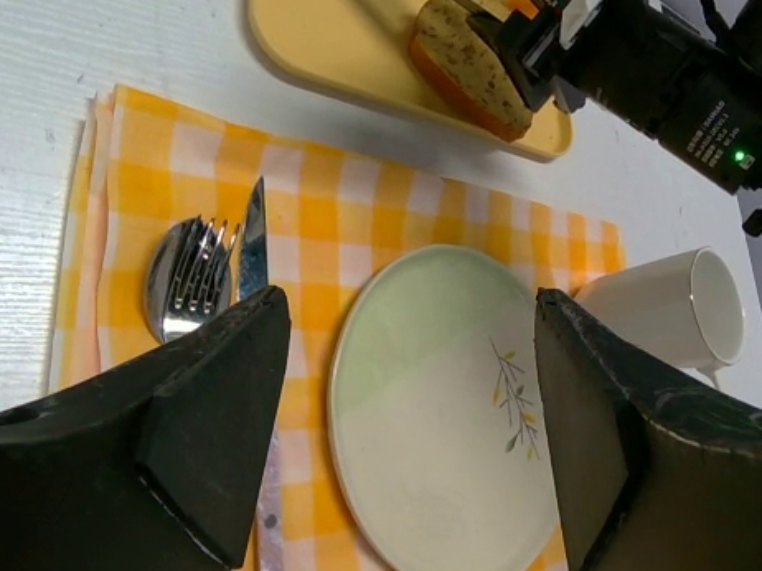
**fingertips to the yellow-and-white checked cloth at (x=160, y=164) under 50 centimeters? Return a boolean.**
true

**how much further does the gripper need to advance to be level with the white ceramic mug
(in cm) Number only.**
16

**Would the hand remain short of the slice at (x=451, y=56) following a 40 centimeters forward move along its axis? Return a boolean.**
false

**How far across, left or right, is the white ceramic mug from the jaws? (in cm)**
right by 17

